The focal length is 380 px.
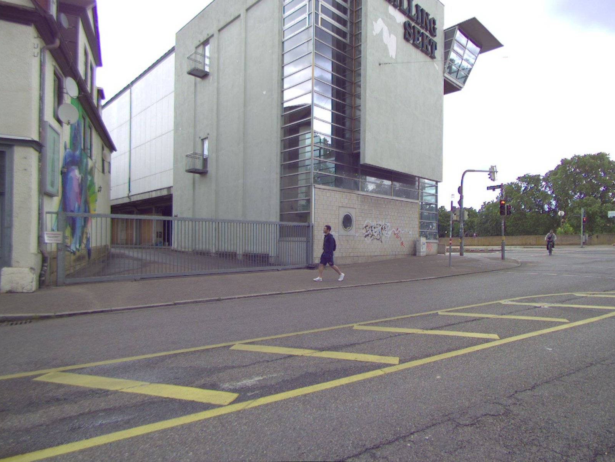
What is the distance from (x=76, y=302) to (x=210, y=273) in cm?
553

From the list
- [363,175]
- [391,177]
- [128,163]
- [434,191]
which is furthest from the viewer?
[128,163]

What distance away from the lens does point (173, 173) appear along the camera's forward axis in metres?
27.5

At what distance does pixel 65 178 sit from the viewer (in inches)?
529

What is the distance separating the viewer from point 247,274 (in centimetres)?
1337

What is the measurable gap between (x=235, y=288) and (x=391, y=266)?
324 inches

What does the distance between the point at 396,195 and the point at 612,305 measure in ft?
50.1

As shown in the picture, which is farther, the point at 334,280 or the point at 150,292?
the point at 334,280

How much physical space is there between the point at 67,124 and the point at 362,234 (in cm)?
1380

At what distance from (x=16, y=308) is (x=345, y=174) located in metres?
14.7

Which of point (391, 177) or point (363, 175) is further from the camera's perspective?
point (391, 177)

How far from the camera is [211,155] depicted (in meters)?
23.7

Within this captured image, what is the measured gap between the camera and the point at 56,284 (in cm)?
1031

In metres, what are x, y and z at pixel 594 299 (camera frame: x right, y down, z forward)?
(6.26, 1.43, 8.14)

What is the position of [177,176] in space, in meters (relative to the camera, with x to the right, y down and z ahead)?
(-9.31, -3.71, 27.20)

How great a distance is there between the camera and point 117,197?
40924 millimetres

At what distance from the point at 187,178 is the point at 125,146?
17801 millimetres

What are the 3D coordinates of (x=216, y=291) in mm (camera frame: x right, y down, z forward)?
(-2383, 1523, 9923)

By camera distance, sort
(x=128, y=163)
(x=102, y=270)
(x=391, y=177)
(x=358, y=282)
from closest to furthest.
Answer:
(x=358, y=282), (x=102, y=270), (x=391, y=177), (x=128, y=163)

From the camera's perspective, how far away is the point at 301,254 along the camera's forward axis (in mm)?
17747

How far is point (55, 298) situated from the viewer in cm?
848

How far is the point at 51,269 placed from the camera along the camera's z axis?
37.4 feet

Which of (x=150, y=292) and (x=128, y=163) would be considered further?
(x=128, y=163)
